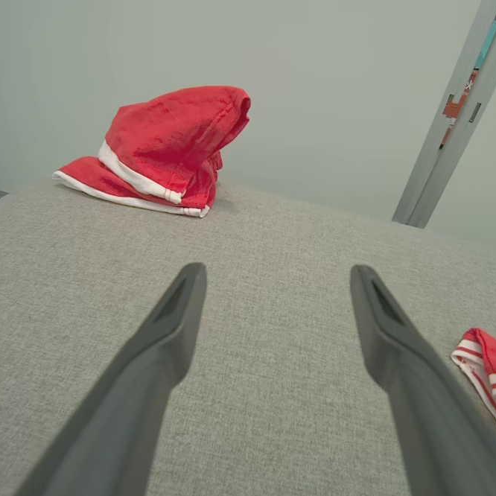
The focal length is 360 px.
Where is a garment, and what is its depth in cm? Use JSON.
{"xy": [152, 170], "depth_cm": 35.6}
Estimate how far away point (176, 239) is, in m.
0.325
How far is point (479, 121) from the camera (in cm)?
65.1
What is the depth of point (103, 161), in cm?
38.5
